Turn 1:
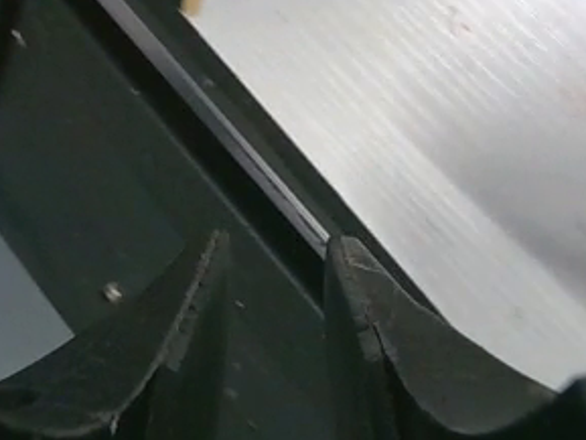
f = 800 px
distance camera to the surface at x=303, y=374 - 24 centimeters
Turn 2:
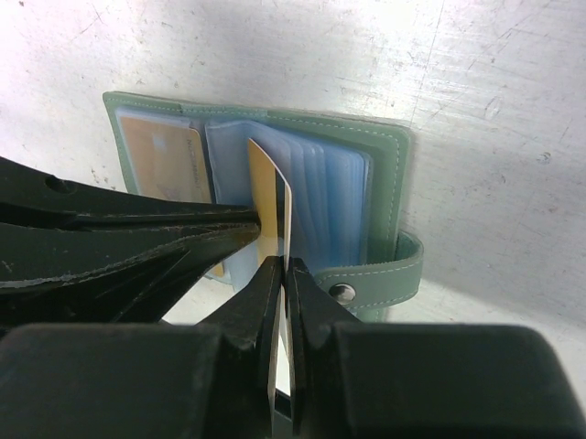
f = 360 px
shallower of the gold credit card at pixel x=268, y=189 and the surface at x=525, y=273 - The surface at x=525, y=273
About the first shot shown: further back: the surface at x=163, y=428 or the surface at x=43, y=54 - The surface at x=43, y=54
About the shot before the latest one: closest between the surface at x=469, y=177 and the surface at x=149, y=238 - The surface at x=469, y=177
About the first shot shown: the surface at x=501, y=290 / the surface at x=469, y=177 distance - 3 centimeters
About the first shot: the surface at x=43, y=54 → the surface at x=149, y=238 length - 7 centimeters
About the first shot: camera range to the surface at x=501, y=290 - 18 centimeters
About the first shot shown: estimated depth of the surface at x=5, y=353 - 40 centimeters
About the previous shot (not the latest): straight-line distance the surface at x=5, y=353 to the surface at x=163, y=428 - 35 centimeters
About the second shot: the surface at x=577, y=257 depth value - 12 centimeters
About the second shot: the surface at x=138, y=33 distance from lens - 16 centimeters
